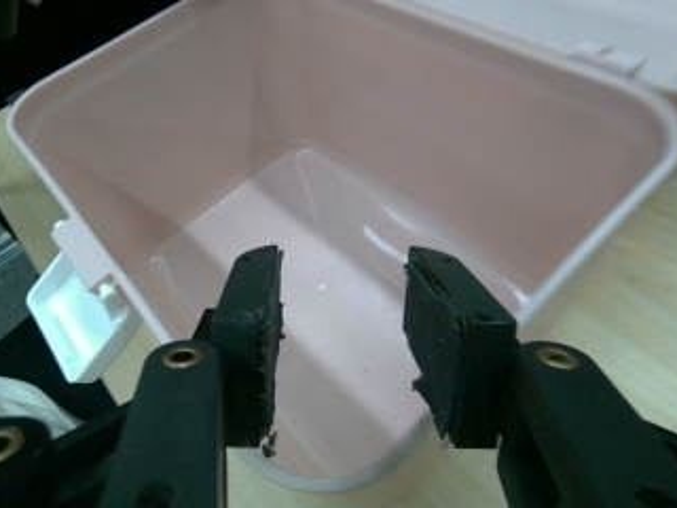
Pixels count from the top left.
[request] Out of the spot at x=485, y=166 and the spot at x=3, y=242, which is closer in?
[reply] The spot at x=485, y=166 is closest.
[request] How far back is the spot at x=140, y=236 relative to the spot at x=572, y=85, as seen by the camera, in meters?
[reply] The spot at x=140, y=236 is 0.118 m farther back.
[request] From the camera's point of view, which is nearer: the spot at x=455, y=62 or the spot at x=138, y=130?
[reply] Should be the spot at x=455, y=62.
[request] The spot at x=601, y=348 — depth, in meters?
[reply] It's about 0.233 m away.
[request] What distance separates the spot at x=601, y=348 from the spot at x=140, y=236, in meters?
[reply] approx 0.261 m
